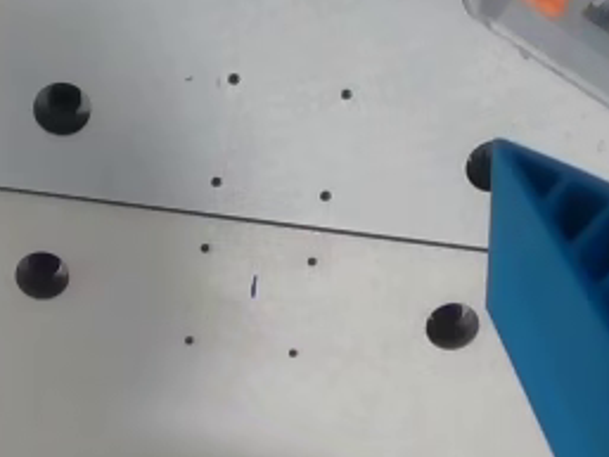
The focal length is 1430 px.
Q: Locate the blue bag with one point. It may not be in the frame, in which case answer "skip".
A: skip
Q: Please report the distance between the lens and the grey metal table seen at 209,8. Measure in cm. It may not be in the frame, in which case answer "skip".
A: 43.6
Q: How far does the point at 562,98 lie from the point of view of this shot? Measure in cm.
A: 45.7
